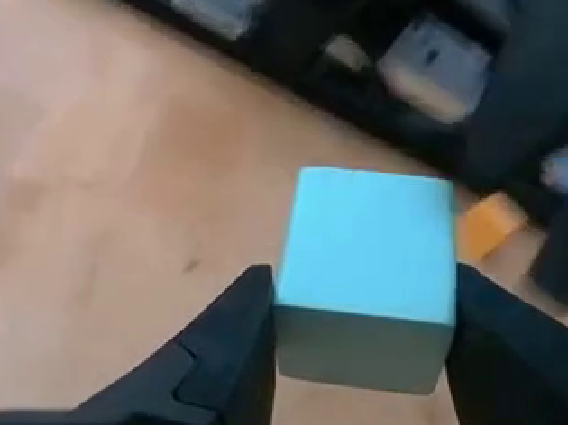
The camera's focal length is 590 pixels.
- measured depth of pixel (98, 283): 22.3 cm
- extra camera distance pixel (446, 186) compared to pixel (534, 371): 3.8 cm
- the light blue cube at (366, 276) camera depth: 9.3 cm
